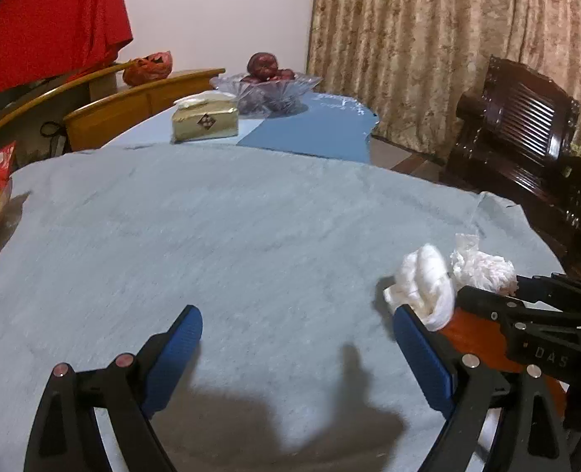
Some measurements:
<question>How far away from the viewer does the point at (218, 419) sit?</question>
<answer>About 4.4 inches from the camera.</answer>
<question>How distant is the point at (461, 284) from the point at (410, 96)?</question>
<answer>Close to 80.0 inches.</answer>
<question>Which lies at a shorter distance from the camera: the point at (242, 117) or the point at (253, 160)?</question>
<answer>It's the point at (253, 160).</answer>
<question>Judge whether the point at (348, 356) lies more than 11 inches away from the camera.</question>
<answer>no</answer>
